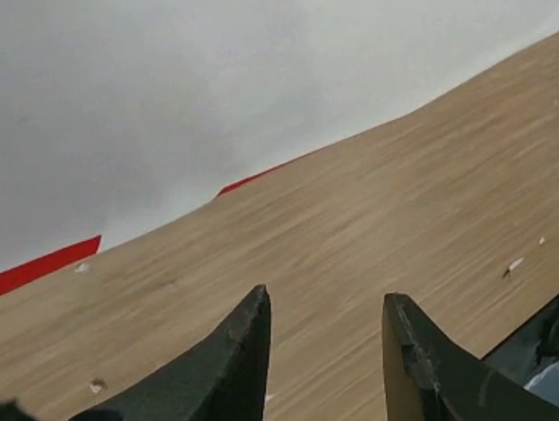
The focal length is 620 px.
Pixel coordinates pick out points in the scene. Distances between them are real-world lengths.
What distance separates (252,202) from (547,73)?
187 mm

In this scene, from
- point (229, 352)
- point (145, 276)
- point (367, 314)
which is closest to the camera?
point (229, 352)

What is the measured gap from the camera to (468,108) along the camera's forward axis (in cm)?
28.5

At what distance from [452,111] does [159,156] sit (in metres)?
0.147

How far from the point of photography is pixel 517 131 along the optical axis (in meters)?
0.326

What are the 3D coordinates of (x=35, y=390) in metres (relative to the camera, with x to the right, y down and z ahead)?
(-0.080, 0.059, 0.211)

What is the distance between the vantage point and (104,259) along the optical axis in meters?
0.201

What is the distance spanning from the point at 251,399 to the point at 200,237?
0.120 metres

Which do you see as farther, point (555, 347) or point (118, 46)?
point (555, 347)

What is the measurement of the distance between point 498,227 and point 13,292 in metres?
0.283

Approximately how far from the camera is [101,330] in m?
0.216

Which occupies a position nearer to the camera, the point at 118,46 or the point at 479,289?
the point at 118,46

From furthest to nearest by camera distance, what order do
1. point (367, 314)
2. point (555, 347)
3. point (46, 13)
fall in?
1. point (555, 347)
2. point (367, 314)
3. point (46, 13)

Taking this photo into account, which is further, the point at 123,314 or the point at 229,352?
the point at 123,314

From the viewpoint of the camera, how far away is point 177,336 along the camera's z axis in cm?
24.1

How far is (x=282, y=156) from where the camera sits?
0.702ft

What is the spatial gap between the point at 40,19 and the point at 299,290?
0.161 m

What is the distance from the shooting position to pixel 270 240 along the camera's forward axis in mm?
246

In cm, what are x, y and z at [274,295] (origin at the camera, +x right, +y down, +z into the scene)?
(-0.2, 3.6, 26.6)

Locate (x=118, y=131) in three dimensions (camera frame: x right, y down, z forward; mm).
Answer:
(-45, -22, 181)

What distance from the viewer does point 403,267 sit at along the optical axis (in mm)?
323

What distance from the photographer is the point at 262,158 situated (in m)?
0.210

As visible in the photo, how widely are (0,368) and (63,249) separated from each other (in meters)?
0.043
